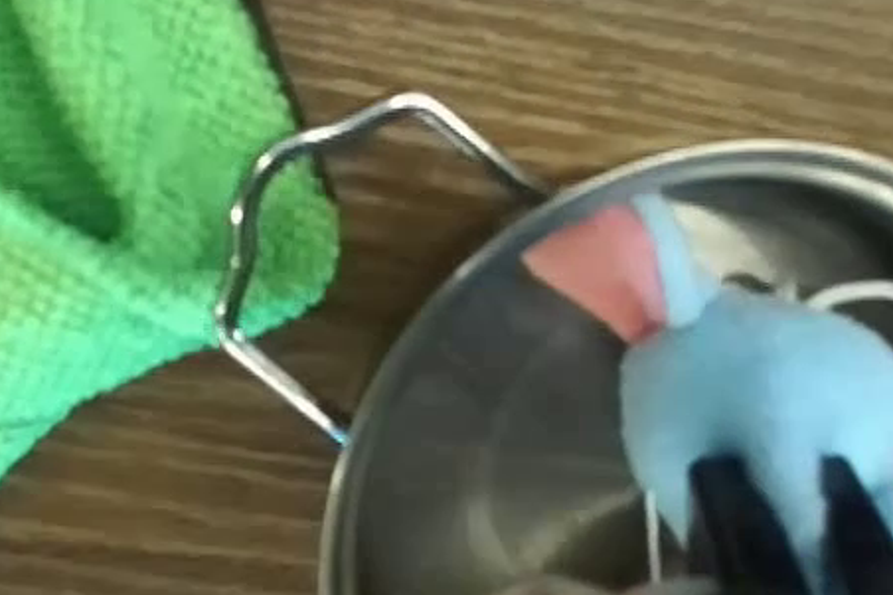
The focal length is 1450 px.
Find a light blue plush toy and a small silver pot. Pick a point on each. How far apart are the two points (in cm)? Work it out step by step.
Light blue plush toy: at (761, 382), depth ≈ 17.1 cm
Small silver pot: at (481, 491), depth ≈ 20.5 cm
Gap in the image plane ≈ 3.8 cm
Depth gap = 20.5 - 17.1 = 3.4 cm
Straight-line distance = √(gap in the image plane² + depth gap²) = √(3.8² + 3.4²) = 5.1 cm
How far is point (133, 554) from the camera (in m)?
0.20
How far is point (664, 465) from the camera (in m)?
0.18
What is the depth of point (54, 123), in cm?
17.8
